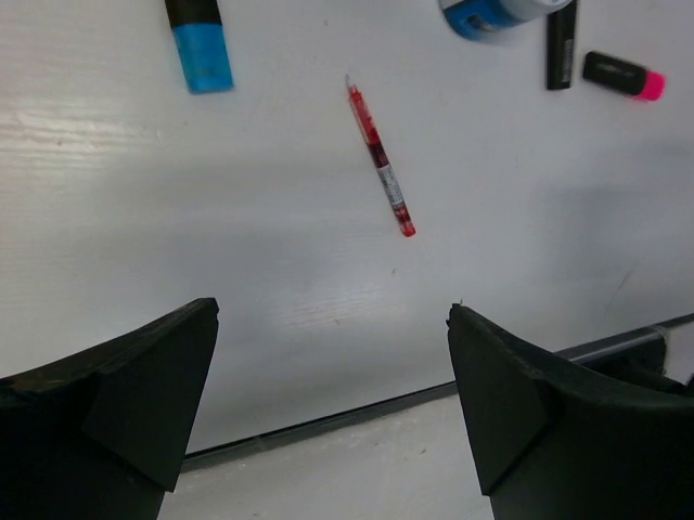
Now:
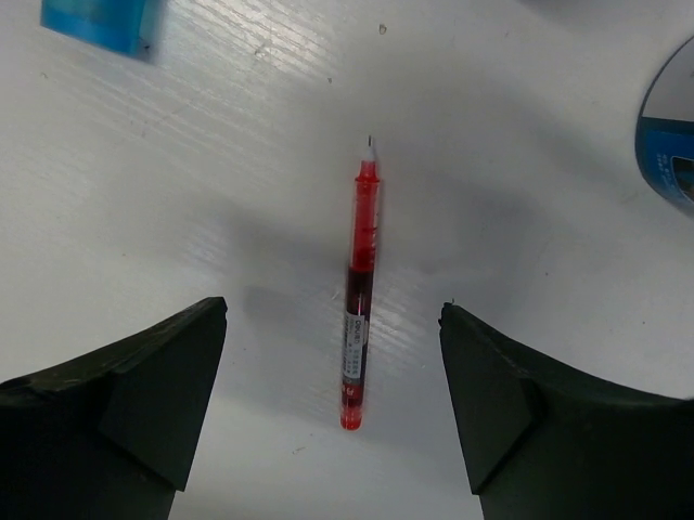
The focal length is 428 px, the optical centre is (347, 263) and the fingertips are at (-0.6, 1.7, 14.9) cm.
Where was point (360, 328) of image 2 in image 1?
[391, 172]
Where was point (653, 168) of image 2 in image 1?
[460, 28]
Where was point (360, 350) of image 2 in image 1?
[395, 184]
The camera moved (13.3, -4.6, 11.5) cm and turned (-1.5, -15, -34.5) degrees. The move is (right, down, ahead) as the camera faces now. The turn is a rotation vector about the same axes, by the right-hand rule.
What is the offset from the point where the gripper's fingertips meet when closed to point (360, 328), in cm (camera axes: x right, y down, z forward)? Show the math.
Same point in image 1: (391, 172)
Lens distortion: small
Without the rotation = (391, 172) rotated by (1.5, 15, 34.5) degrees = (556, 232)
Shift in x = 556 - 360 = 196 px
Pixels from centre = 556 - 347 = 209 px
Depth = (focal length * move right - pixels from centre * move ahead) / shift = (428 * 13.3 - 209 * 11.5) / 196 = (5692.4 - 2403.5) / 196 = 3288.9 / 196 = 16.8 cm
Right of the camera = (x - centre x) * depth / focal length = (360 - 347) * 16.8 / 428 = 0.5 cm
Down from the camera = (y - centre y) * depth / focal length = (328 - 263) * 16.8 / 428 = 2.6 cm
Offset = (right, down, depth) - fingertips = (0.5, 2.6, 16.8) - (-0.6, 1.7, 14.9) = (1.1, 0.9, 1.9) cm
Between the fingers? no
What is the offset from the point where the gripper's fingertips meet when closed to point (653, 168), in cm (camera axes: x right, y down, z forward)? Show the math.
Same point in image 1: (460, 28)
Lens distortion: small
Without the rotation = (460, 28) rotated by (1.5, 15, 34.5) degrees = (733, 136)
Shift in x = 733 - 653 = 80 px
Pixels from centre = 733 - 347 = 386 px
Depth = (focal length * move right - pixels from centre * move ahead) / shift = (428 * 13.3 - 386 * 11.5) / 80 = (5692.4 - 4439) / 80 = 1253.4 / 80 = 15.7 cm
Right of the camera ~ 11.4 cm
Down from the camera ~ -3.5 cm
Offset = (right, down, depth) - fingertips = (11.4, -3.5, 15.7) - (-0.6, 1.7, 14.9) = (12.0, -5.2, 0.8) cm
Between the fingers? no
